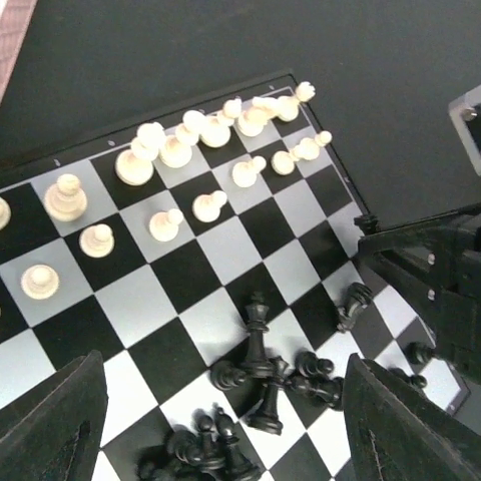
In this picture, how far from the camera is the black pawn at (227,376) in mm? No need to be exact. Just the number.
203
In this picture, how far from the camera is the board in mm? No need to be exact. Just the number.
204
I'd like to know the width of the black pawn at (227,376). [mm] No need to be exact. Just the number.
18
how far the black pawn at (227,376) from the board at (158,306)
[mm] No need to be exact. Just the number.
51
